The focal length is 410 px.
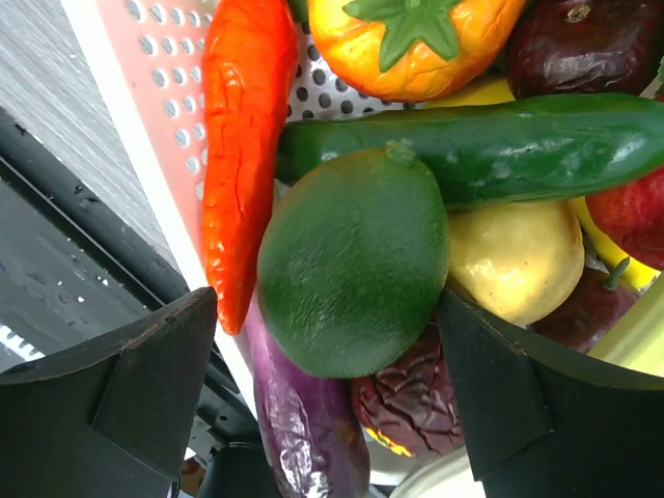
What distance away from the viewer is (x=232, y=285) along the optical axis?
162mm

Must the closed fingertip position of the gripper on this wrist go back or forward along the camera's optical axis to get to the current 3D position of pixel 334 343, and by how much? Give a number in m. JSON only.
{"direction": "back", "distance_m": 0.021}

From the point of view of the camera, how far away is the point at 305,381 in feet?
0.564

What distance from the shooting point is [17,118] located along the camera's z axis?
9.41 inches

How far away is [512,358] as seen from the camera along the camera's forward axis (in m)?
0.087

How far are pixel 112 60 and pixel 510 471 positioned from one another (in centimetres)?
16.6

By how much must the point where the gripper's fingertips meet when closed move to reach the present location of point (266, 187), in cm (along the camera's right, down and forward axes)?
(-2.6, -4.4, 2.2)

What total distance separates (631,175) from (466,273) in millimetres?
71

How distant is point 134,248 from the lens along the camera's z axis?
27.7 cm

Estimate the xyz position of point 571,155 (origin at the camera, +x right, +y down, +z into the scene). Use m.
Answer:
(0.073, -0.029, 0.123)

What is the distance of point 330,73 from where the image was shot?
0.205 m

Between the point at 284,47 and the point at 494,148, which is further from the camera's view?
the point at 284,47

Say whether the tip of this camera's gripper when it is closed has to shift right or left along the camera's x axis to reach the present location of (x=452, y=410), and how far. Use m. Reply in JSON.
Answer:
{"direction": "right", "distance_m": 0.049}

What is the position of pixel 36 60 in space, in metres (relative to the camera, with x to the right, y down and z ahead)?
(-0.164, -0.104, 0.223)

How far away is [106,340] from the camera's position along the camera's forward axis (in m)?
0.092

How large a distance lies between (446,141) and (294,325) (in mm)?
82

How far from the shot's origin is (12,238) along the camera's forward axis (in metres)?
0.277

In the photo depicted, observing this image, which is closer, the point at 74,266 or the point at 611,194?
the point at 611,194

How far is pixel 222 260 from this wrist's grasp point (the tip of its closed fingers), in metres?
0.045

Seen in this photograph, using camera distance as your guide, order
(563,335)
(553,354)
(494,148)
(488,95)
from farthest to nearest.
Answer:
(563,335) > (488,95) > (494,148) > (553,354)

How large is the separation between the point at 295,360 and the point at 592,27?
149 mm

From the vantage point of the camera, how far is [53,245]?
278 mm

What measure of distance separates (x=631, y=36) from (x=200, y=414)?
35.1cm

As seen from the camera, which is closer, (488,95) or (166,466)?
(166,466)

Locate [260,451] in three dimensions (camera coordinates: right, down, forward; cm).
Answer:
(-5.9, 16.4, 32.7)

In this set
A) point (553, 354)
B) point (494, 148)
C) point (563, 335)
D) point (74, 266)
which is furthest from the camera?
point (74, 266)

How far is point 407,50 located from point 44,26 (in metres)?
0.200
